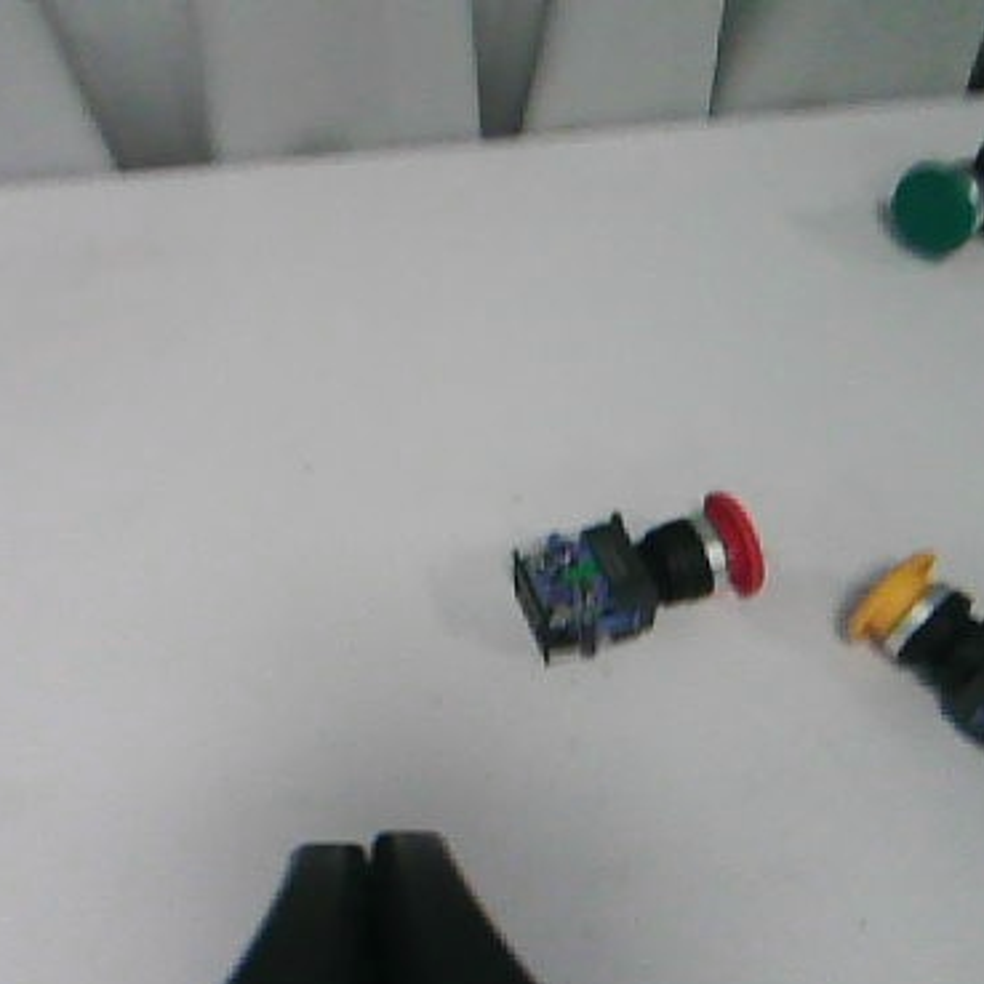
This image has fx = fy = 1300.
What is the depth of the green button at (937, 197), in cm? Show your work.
True size ≈ 3.5 cm
Opposite edges: (937, 164), (937, 254)
Apparent size = 254 - 164 = 90 px
Distance = focal length · true size / apparent size = 1300 · 3.5 / 90 = 50.6 cm
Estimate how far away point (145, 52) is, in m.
0.558
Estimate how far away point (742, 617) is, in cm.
43.8
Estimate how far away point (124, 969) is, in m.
0.383
